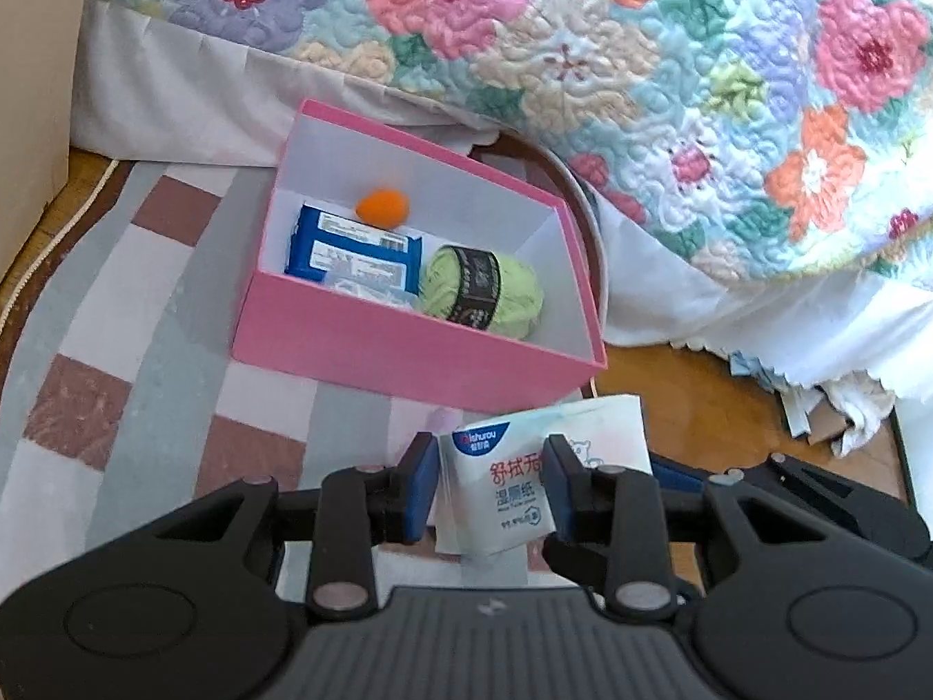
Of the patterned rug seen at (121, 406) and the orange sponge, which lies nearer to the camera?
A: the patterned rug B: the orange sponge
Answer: A
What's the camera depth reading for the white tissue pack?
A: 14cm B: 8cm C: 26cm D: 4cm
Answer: A
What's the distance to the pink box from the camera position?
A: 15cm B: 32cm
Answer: B
